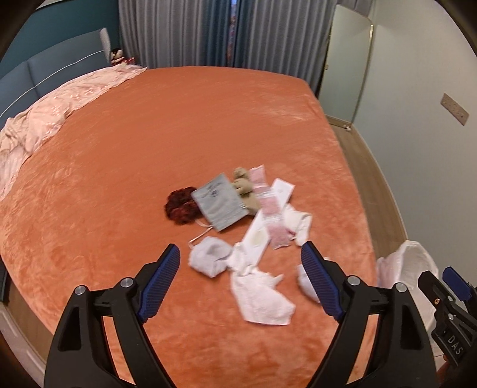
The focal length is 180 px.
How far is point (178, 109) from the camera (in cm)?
66.4
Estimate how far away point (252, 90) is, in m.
0.860
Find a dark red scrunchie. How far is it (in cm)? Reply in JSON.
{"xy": [181, 209], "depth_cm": 34.8}
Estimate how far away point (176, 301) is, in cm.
24.7
